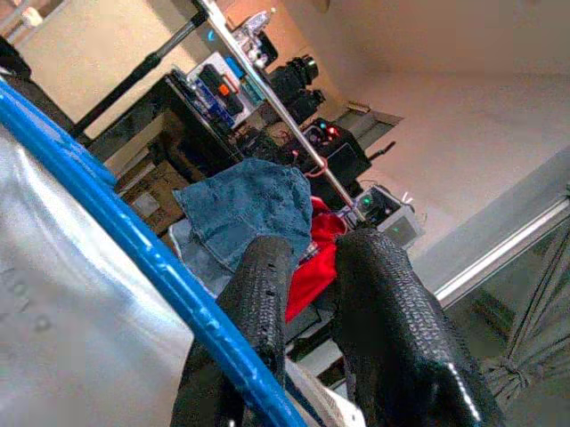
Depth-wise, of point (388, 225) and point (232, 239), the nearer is point (232, 239).
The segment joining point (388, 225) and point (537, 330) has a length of 0.7 meters.
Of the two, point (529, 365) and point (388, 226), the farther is point (388, 226).
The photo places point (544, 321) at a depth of 1.3 meters.
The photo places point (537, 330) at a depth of 1.3 meters.
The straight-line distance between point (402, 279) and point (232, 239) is 0.9 meters.
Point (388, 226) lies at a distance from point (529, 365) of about 0.7 meters.
